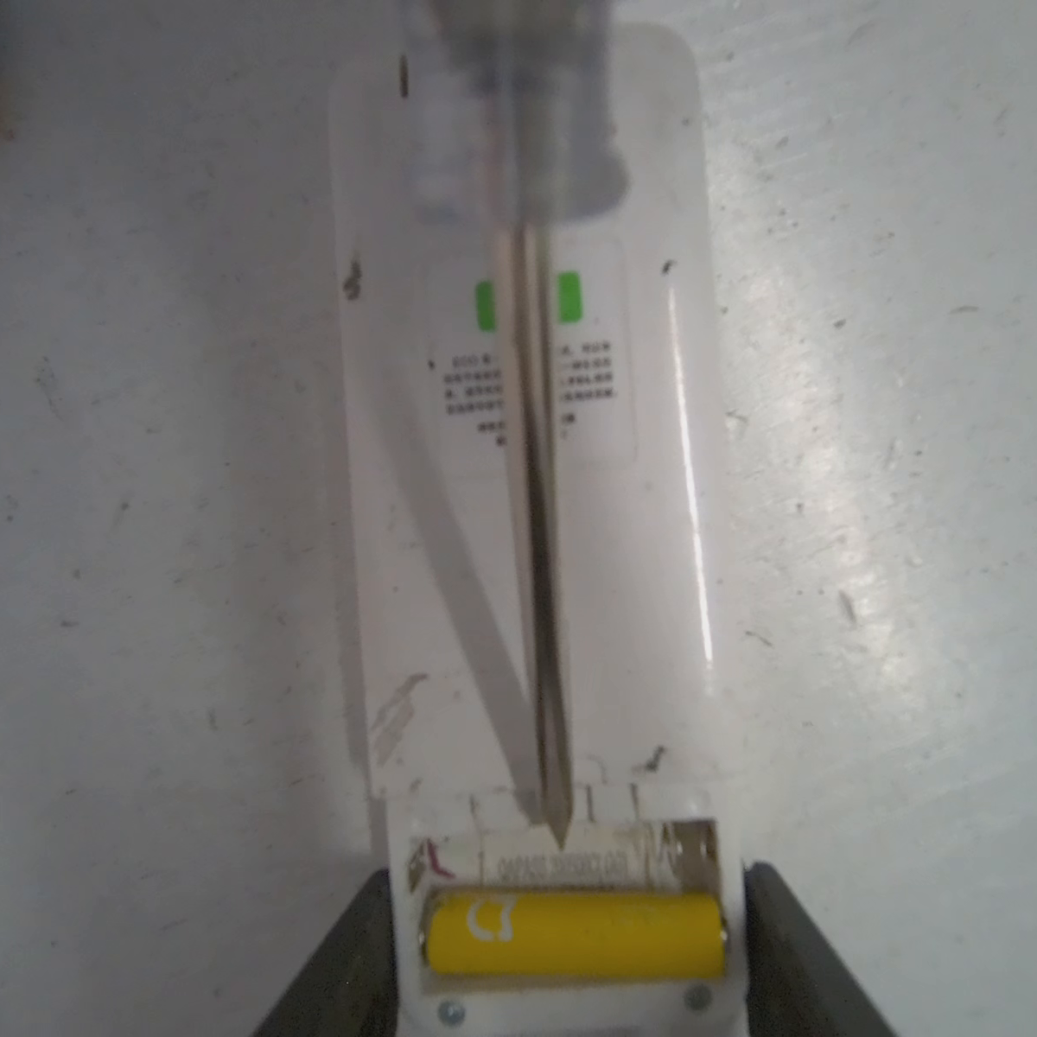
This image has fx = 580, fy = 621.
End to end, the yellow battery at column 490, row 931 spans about 3.9 cm.
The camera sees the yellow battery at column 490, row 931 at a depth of 7.7 cm.
